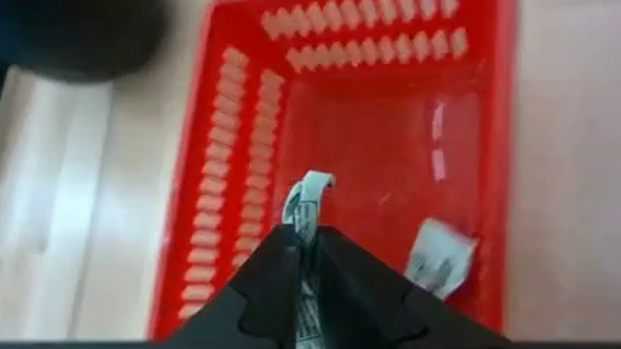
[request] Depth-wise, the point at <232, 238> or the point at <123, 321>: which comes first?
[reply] The point at <232, 238>.
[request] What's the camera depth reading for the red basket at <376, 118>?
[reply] Roughly 20.2 centimetres.
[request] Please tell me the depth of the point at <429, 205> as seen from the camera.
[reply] Roughly 18.4 centimetres.
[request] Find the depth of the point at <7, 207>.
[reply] Roughly 30.3 centimetres.
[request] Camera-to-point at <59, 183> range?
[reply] Roughly 28.5 centimetres.
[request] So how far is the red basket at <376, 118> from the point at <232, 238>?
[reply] Roughly 8.0 centimetres.
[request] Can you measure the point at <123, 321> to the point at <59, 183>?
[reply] Roughly 10.8 centimetres.
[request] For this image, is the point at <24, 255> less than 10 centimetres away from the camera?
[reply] No.
